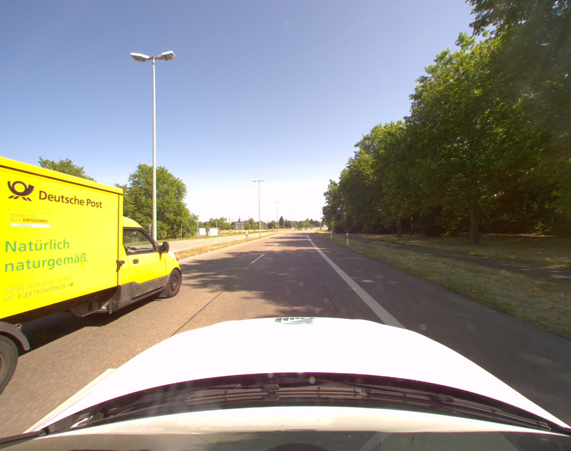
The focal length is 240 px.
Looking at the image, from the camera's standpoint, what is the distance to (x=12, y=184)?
7.88 feet

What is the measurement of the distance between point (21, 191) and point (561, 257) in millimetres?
17371

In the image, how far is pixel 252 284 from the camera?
6713 millimetres

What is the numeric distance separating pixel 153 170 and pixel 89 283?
10.1 meters

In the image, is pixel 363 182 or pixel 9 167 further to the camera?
pixel 363 182

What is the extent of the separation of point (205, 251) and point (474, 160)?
20558 mm

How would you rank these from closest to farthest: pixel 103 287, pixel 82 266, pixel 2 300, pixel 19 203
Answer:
pixel 2 300
pixel 19 203
pixel 82 266
pixel 103 287

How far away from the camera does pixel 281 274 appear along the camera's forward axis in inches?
318

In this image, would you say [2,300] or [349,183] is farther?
[349,183]

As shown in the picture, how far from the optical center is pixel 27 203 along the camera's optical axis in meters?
2.54

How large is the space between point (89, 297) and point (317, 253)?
11946 mm

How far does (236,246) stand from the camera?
2184 cm

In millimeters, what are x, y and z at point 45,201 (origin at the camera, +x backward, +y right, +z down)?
(-2709, -2619, -264)

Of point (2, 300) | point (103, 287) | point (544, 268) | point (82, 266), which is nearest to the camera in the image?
point (2, 300)

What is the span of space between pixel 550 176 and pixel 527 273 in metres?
4.21

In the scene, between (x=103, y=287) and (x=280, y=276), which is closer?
(x=103, y=287)

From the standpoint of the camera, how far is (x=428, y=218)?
110 feet

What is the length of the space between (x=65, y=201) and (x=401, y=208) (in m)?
22.9

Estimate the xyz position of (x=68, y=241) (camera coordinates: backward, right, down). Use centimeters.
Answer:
(-294, -258, 19)

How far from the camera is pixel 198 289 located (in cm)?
634

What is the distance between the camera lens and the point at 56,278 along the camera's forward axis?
2797mm

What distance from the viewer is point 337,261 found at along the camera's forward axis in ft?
36.0

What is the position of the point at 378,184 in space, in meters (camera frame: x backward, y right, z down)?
(-31.95, 12.52, -5.40)
